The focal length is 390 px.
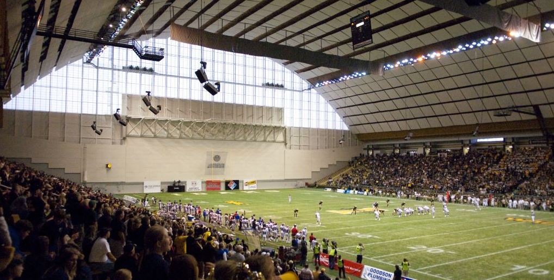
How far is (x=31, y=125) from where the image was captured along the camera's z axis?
4500cm

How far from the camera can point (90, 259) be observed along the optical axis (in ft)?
21.9

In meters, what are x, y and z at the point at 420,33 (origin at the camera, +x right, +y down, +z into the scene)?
(13.85, -10.26, 37.53)

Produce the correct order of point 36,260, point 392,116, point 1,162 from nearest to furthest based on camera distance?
1. point 36,260
2. point 1,162
3. point 392,116

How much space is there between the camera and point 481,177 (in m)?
48.1

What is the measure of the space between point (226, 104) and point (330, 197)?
815 inches

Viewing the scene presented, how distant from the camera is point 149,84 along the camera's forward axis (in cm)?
5200

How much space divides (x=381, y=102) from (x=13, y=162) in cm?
4517

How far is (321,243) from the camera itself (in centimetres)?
2195

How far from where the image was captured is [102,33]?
27891mm

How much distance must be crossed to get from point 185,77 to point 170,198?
18.2 metres

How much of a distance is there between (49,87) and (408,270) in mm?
45243

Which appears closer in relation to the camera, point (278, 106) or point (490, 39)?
point (490, 39)

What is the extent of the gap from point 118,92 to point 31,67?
23833 millimetres

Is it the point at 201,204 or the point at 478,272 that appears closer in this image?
the point at 478,272

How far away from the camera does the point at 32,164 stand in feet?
146

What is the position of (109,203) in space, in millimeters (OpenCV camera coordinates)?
(-7814, 2948, 18219)

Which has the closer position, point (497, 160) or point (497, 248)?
point (497, 248)

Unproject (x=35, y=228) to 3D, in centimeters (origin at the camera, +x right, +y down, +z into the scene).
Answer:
(-470, 172, 760)

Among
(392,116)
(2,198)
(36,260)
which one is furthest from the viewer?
(392,116)

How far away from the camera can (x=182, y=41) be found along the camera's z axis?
24531 millimetres

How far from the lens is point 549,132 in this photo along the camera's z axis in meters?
45.9

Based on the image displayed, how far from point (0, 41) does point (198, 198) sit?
3610cm
